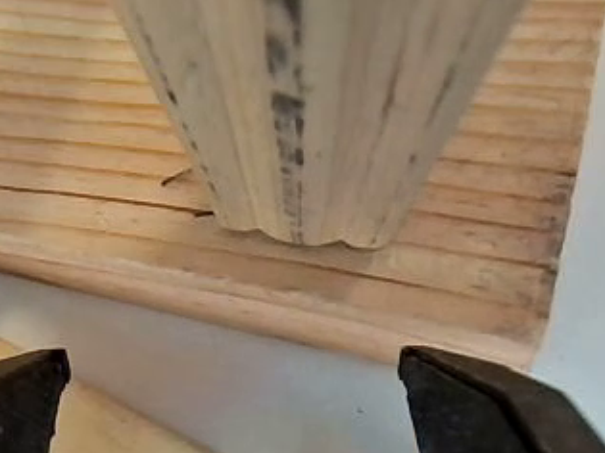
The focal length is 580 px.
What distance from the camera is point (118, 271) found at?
0.128 m

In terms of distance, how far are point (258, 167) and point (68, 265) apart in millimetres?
65

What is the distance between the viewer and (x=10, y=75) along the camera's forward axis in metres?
0.150

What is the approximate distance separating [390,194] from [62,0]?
11.5 centimetres

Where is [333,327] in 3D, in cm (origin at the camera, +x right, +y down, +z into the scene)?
(0.6, 2.1, 12.1)

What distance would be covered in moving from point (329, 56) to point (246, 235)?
0.057 meters

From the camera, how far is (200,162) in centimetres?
9.6

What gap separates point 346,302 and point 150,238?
0.044m

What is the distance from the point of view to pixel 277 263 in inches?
4.61

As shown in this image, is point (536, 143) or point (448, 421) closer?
point (448, 421)

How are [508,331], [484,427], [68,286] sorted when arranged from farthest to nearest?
[68,286] → [508,331] → [484,427]

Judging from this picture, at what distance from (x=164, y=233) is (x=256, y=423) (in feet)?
0.162

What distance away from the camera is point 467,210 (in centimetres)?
12.0

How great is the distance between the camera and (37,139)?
5.49 inches

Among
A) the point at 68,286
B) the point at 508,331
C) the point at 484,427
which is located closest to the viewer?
the point at 484,427

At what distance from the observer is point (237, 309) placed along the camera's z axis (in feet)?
0.423

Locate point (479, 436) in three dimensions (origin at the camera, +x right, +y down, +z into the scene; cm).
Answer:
(2.2, 2.7, 7.4)

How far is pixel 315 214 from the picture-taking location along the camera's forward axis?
0.103 m

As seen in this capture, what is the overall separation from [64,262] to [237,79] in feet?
0.259

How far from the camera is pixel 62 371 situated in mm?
93

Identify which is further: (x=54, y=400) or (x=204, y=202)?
(x=204, y=202)

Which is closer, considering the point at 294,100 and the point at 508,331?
the point at 294,100

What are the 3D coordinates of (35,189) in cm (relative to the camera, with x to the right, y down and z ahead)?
(-6.2, -0.9, 13.2)
